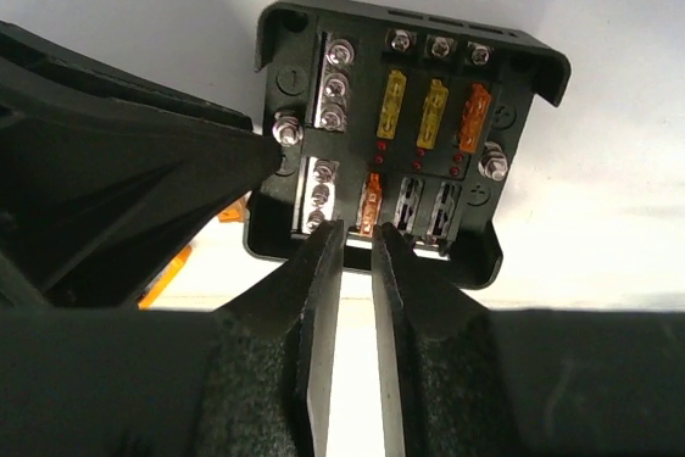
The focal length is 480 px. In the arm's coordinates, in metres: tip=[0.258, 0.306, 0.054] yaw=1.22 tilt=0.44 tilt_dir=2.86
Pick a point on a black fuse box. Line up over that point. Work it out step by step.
Black fuse box: pixel (395, 109)
Going straight down, the gripper lands at: (350, 209)
Gap right in the image ≈ 0.014 m
Gap up in the image ≈ 0.037 m
Image right, in the arm's axes = (cos(yaw), sin(yaw)) = (cos(1.22), sin(1.22)) = (0.344, 0.939)
Image up, in the arm's axes = (-sin(yaw), cos(yaw)) = (-0.939, 0.344)
Move = gap right × image right + gap up × image up = 0.014 × (0.344, 0.939) + 0.037 × (-0.939, 0.344) = (-0.030, 0.026) m
Goal = tip + move = (0.258, 0.306) + (-0.030, 0.026) = (0.228, 0.332) m
Distance to move = √((-0.030)² + 0.026²) = 0.040 m
Lined up to begin with (within 0.02 m)? 0.040 ≥ 0.02, so no
